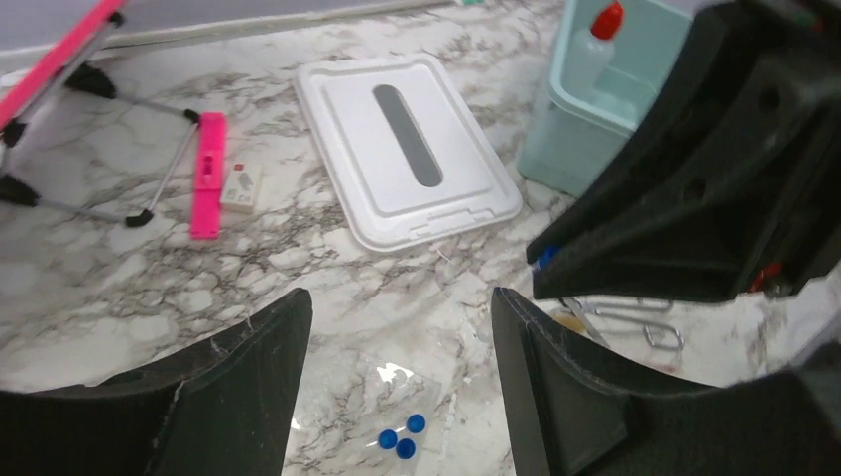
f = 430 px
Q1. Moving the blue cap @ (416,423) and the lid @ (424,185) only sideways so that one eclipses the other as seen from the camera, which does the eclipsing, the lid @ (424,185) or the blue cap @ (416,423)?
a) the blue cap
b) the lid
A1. a

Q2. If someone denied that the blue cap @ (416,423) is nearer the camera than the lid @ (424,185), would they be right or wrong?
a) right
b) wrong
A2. b

